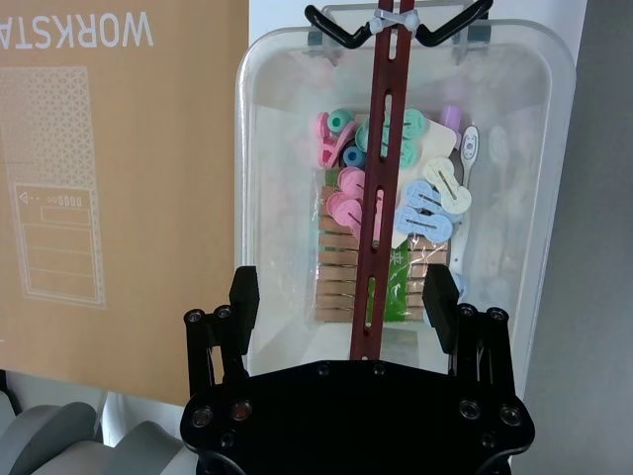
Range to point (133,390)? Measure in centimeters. 55.7
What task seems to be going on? The gripper seems to be reaching into a plastic bin to pick up or place small items.
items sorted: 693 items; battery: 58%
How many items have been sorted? 693 items have been sorted.
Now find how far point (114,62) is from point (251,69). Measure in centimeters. 31.8
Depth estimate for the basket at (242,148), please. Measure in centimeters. 26.2
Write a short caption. A black robot gripper hovers over a clear plastic bin holding colorful clips and other small items.
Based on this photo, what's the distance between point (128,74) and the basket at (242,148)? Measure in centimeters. 30.9
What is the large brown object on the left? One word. Box
